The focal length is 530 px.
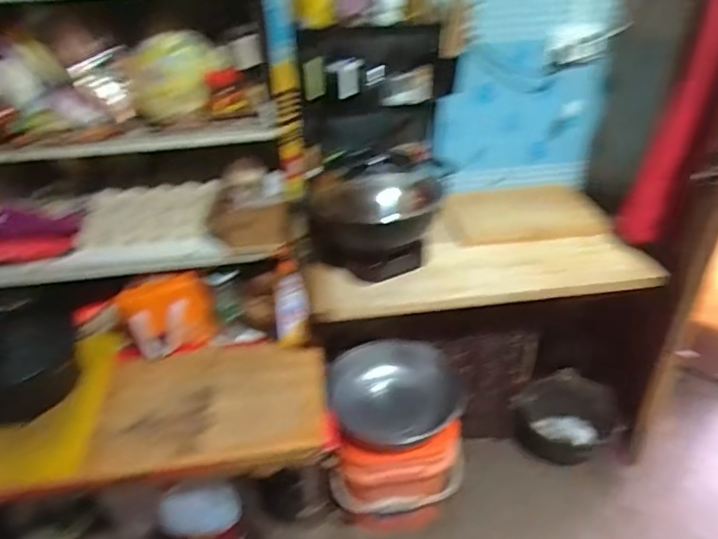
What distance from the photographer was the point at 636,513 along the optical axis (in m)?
1.669

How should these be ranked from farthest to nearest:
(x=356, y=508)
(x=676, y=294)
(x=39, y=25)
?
(x=356, y=508), (x=676, y=294), (x=39, y=25)

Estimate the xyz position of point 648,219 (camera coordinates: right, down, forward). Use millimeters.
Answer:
(838, -145, 1526)

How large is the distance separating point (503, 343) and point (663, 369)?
456 millimetres

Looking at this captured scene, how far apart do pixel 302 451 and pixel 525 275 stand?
0.816 meters

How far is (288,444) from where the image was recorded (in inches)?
52.35

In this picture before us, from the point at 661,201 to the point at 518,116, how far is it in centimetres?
50.5

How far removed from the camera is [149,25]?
119.2cm

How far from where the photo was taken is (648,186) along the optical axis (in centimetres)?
152.0

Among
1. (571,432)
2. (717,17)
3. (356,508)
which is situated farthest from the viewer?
(571,432)

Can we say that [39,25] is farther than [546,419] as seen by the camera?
No

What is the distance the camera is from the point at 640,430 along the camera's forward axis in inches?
66.83

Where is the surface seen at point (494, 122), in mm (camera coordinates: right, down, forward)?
(433, -468, 1683)

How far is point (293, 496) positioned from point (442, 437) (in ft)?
1.637

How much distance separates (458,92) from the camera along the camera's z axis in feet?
5.180

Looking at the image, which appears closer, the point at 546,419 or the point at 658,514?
the point at 658,514

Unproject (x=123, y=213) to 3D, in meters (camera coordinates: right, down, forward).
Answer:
(-0.675, -0.160, 1.514)

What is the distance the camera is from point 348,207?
1.412m

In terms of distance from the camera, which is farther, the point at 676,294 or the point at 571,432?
the point at 571,432

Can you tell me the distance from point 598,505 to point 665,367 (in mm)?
535

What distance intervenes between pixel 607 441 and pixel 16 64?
203.6 centimetres

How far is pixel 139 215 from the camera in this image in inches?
61.52

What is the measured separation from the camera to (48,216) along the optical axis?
1517 mm
